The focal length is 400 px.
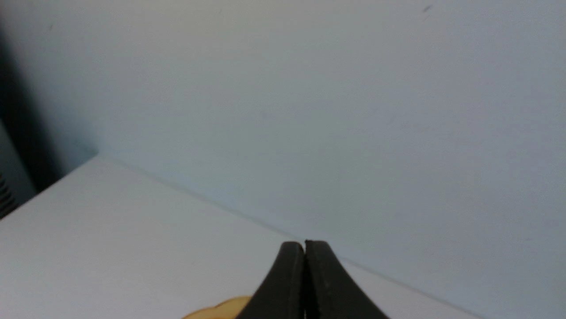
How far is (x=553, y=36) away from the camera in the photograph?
32.2 cm

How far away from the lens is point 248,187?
2.061 feet

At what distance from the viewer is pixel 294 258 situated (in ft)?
0.333

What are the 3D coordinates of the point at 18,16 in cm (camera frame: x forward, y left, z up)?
(64.8, 42.9, 23.8)

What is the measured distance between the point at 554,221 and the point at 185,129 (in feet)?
1.599

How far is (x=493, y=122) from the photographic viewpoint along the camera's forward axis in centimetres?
38.6

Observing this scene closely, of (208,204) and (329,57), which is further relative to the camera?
(208,204)

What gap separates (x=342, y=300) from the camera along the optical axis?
7.8 centimetres

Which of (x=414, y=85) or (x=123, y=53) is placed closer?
(x=414, y=85)

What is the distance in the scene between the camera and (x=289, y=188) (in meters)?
0.581

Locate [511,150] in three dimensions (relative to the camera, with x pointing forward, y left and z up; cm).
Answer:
(39.4, -22.4, 1.2)

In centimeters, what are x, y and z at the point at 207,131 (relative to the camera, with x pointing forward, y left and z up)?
(59.5, 11.3, 4.7)

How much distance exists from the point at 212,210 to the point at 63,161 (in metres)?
0.423

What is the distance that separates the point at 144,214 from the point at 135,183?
0.083 meters

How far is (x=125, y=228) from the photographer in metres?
0.661

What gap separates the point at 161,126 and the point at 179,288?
9.88 inches

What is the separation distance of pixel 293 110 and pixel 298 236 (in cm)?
23.9

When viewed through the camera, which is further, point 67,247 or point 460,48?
point 67,247

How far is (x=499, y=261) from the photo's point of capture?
47.9cm

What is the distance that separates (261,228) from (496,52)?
0.444 metres

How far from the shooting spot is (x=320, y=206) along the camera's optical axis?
573 millimetres
